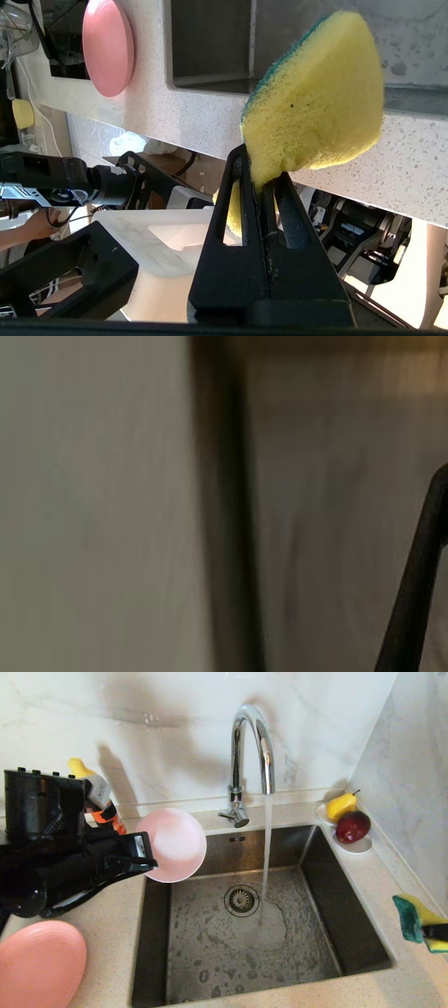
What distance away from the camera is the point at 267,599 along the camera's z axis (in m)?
0.508

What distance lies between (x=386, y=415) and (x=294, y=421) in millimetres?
65

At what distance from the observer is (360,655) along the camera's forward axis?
0.500m

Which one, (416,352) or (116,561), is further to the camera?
(416,352)

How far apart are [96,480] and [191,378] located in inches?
2.14

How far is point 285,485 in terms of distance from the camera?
0.519 m

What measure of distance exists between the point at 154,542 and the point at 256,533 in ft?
0.740

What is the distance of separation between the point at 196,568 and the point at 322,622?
9.18 inches

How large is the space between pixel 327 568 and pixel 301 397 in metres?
0.119

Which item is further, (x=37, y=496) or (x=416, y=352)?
(x=416, y=352)

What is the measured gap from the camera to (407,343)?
1.651 feet

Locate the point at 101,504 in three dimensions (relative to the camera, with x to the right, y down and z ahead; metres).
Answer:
(-0.043, 0.000, 0.298)

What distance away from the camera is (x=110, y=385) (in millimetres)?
308

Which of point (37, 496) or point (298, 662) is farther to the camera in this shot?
point (298, 662)

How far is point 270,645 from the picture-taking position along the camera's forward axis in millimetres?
504

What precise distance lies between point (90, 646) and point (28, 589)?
3.0 centimetres

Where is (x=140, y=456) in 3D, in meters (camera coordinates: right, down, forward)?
(-0.029, -0.018, 0.302)

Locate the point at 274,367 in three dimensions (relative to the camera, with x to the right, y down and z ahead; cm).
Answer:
(3.5, -9.3, 52.6)

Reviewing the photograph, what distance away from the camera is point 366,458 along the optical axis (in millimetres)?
520

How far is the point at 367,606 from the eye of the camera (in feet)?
1.654

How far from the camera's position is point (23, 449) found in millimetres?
304
